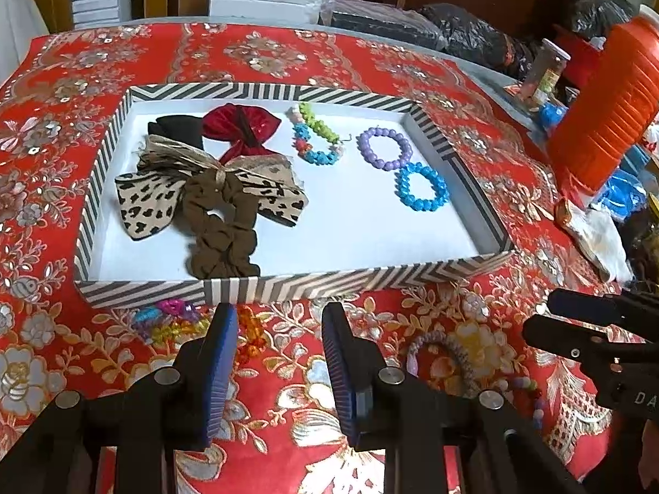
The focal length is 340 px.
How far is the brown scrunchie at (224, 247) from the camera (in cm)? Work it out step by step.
Actual size ~ 4.5 cm
Edge pixels: (189, 224), (255, 223)
Size in the image = sqrt((255 - 189)**2 + (224 - 223)**2) = 66 px
Distance from the camera = focal length * actual size / size in the image = 340 * 4.5 / 66 = 23.2 cm
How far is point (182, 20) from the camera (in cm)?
56.2
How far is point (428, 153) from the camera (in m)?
0.35
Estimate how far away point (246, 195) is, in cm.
23.7
